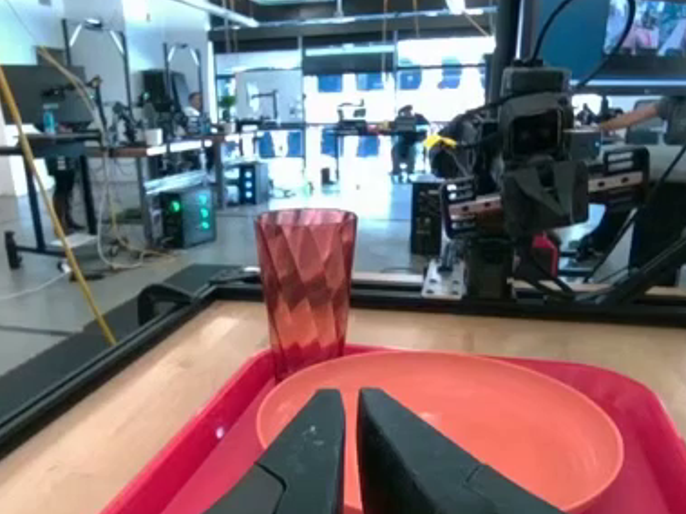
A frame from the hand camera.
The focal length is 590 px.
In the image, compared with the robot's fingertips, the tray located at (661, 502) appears lower.
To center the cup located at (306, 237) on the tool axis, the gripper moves 1 cm to the left and 5 cm down.
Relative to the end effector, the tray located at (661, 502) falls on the right.
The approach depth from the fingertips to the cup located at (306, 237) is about 38 cm.
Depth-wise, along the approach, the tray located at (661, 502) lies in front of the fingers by 21 cm.
